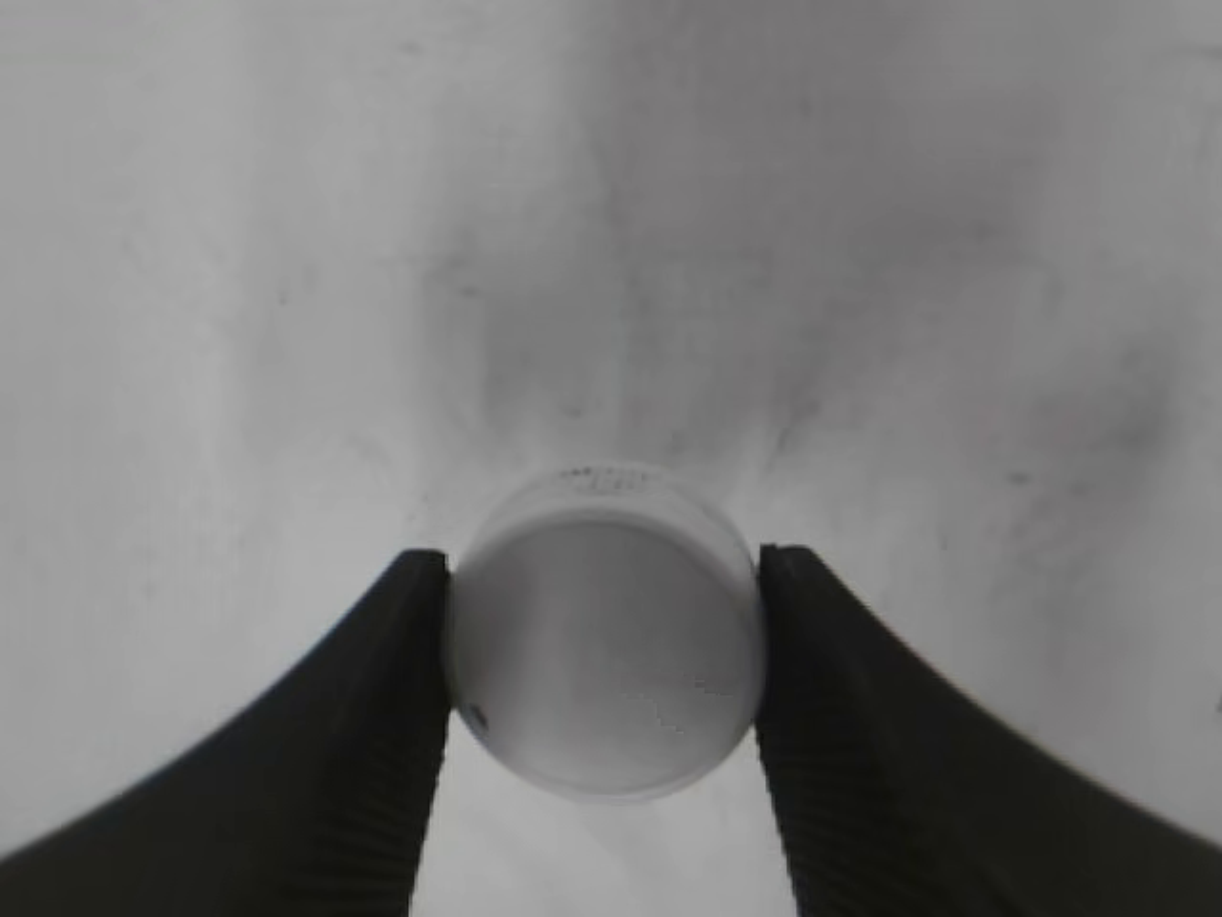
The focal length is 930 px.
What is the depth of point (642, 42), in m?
0.126
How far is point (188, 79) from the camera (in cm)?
13.0
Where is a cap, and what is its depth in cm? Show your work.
Pixel: (604, 627)
Endpoints: (605, 465), (605, 799)
Span in pixels = 799 - 465 = 334 px
Physical span ≈ 4.2 cm
Distance from the camera = focal length · physical span / span in pixels = 930 · 4.2 / 334 = 11.7 cm
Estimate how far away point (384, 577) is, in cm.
10.8
